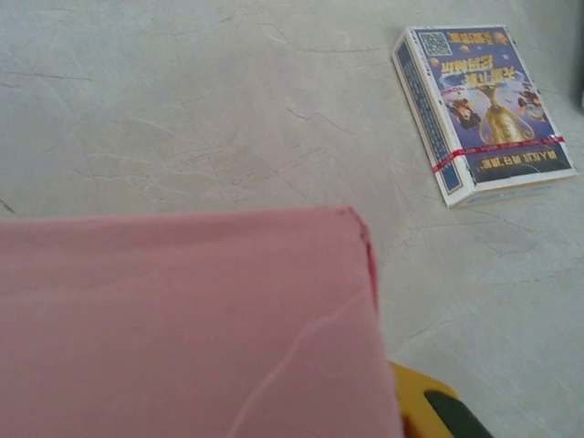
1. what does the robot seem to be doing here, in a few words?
probably handling objects on a table
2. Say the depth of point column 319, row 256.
roughly 0.134 metres
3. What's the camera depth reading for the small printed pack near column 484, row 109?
roughly 0.163 metres
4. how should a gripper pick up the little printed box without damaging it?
grip it gently across its two long sides so the thin cardboard doesn't get crushed.
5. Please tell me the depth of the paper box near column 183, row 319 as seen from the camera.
roughly 0.114 metres
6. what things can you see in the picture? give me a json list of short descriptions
["small blue and white printed box", "large pink object with a flat surface", "yellow and black object, partly hidden", "pale marbled surface"]
